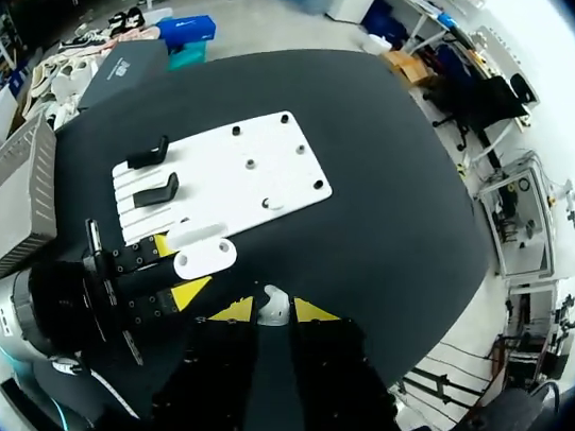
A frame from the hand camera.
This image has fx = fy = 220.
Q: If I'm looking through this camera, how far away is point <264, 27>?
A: Roughly 154.9 cm.
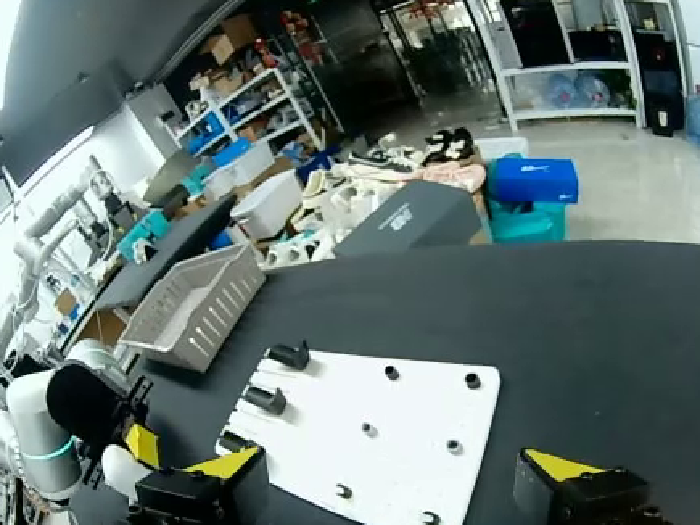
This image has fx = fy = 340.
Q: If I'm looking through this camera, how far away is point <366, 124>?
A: Roughly 432.2 cm.
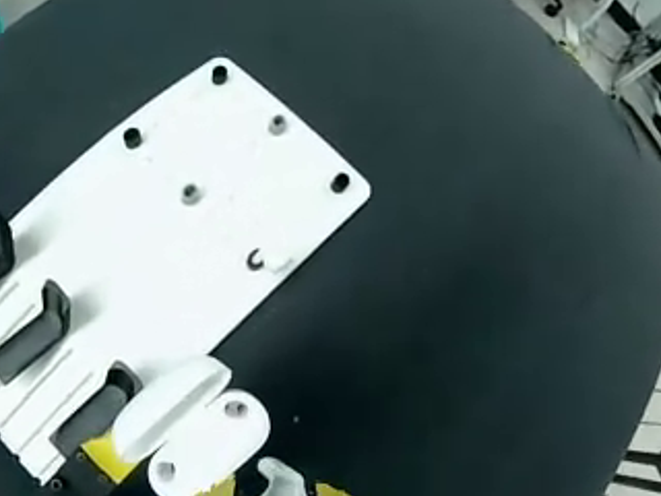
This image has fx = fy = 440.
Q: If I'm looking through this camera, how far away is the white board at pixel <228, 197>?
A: Roughly 27.9 cm.
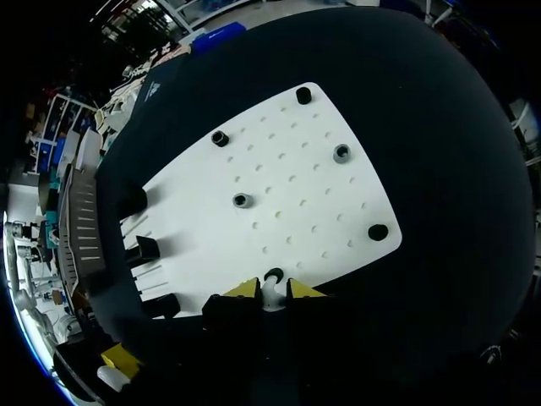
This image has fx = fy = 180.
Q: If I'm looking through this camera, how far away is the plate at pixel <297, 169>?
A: Roughly 12.9 cm.
